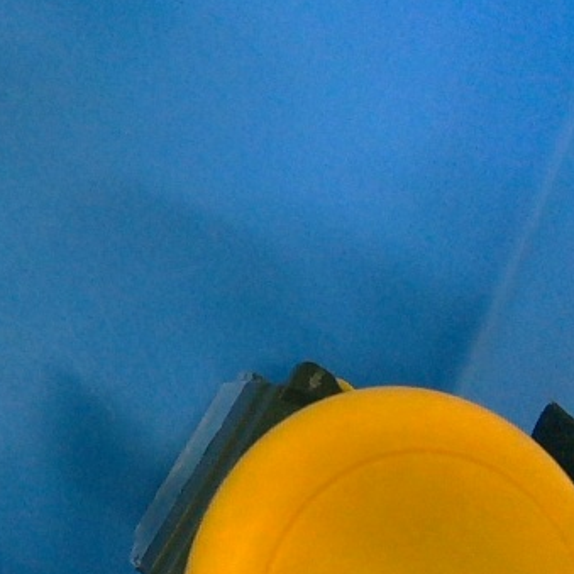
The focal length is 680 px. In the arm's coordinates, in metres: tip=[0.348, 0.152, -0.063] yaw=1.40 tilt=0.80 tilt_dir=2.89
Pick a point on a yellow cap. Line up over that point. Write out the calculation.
Yellow cap: pixel (402, 530)
Going straight down, the gripper lands at: (255, 430)
Error right in the image ≈ 0.008 m
Error up in the image ≈ -0.011 m
Image right, in the arm's axes = (cos(yaw), sin(yaw)) = (cos(1.40), sin(1.40)) = (0.170, 0.985)
Image up, in the arm's axes = (-sin(yaw), cos(yaw)) = (-0.985, 0.170)
Move = error right × image right + error up × image up = 0.008 × (0.170, 0.985) + (-0.011) × (-0.985, 0.170) = (0.012, 0.006) m
New position = tip + move = (0.348, 0.152) + (0.012, 0.006) = (0.360, 0.158) m
Distance to move = √(0.012² + 0.006²) = 0.013 m
Lined up before moving (within 0.02 m)? 0.013 < 0.02, so yes
